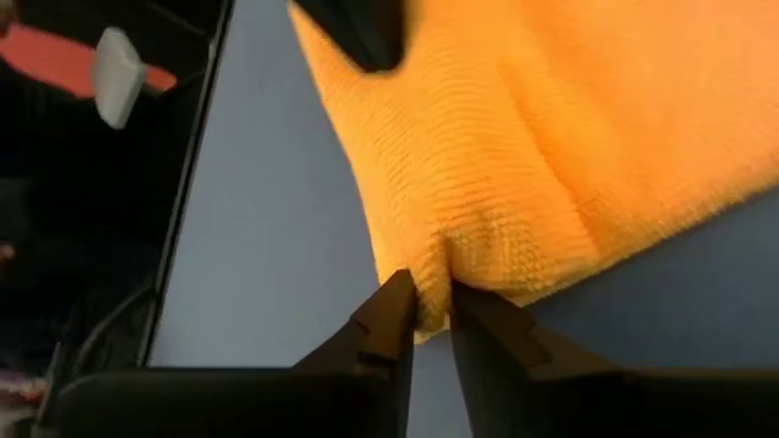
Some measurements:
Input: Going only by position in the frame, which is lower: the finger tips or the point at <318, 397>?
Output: the point at <318, 397>
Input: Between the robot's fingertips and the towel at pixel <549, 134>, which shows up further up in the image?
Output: the towel at pixel <549, 134>
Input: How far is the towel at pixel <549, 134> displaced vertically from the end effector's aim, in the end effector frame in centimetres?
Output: up 4.0 cm
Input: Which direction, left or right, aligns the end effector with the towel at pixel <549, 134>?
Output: right
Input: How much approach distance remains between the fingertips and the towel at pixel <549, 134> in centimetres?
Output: 1.3 cm
